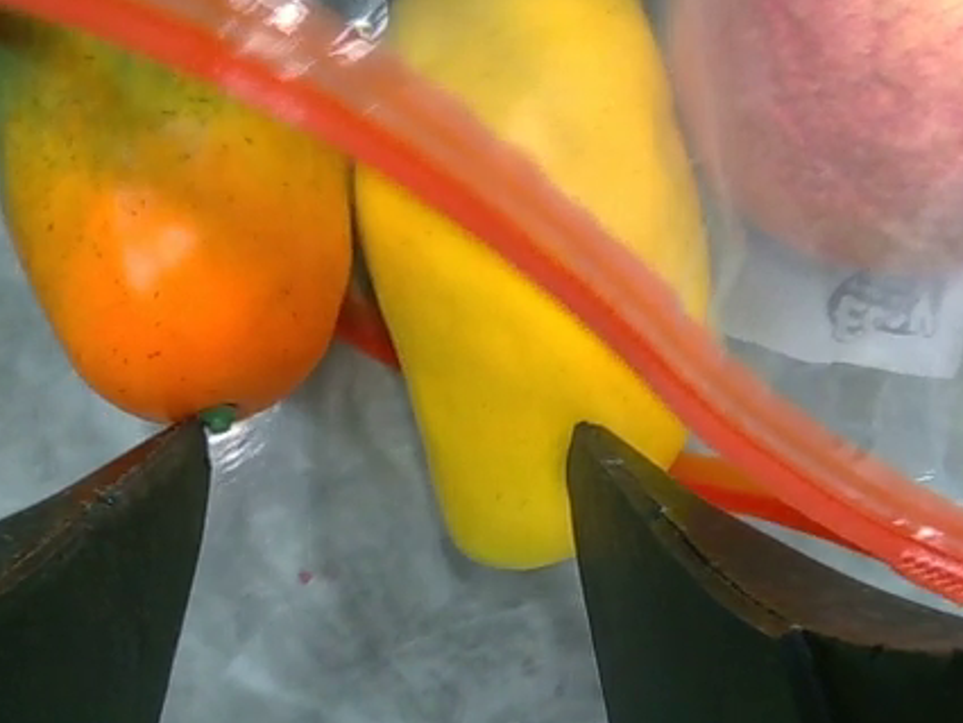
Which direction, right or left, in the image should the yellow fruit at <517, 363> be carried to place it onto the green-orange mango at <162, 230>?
Left

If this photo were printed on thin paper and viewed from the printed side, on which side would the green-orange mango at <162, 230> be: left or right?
Left

